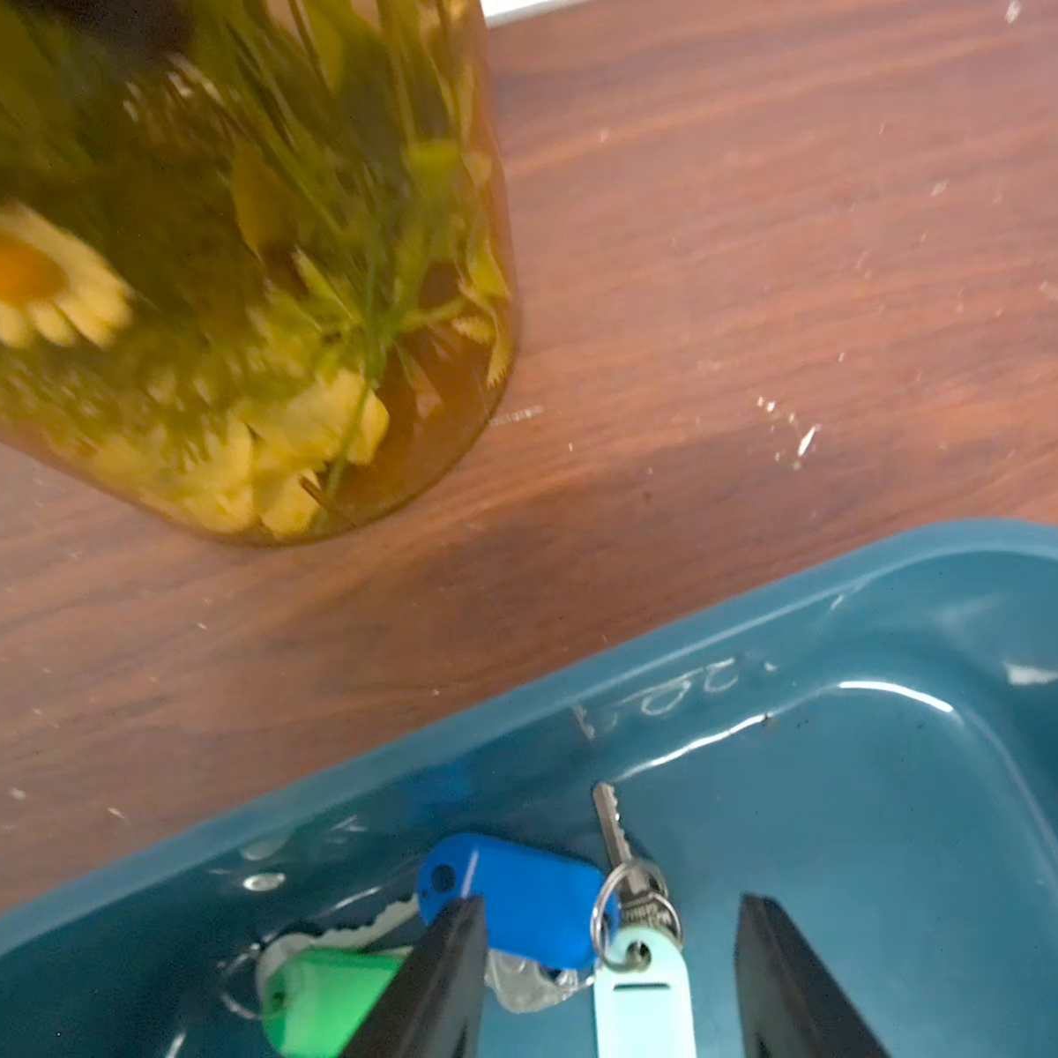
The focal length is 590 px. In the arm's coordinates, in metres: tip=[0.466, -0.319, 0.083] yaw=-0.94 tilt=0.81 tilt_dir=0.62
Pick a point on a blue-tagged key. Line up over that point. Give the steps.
Blue-tagged key: pixel (540, 890)
Spot straight below the gripper: (596, 862)
Offset right in the image ≈ -0.013 m
Offset up in the image ≈ -0.006 m
Image right, in the arm's axes = (cos(yaw), sin(yaw)) = (cos(-0.94), sin(-0.94)) = (0.590, -0.808)
Image up, in the arm's axes = (-sin(yaw), cos(yaw)) = (0.808, 0.590)
Move = offset right · image right + offset up · image up = -0.013 · (0.590, -0.808) + (-0.006) · (0.808, 0.590) = (-0.013, 0.007) m
New position = tip + move = (0.466, -0.319) + (-0.013, 0.007) = (0.453, -0.312) m
Length of the move = √((-0.013)² + 0.007²) = 0.015 m
Lined up to begin with (within 0.02 m)? 0.015 < 0.02, so yes
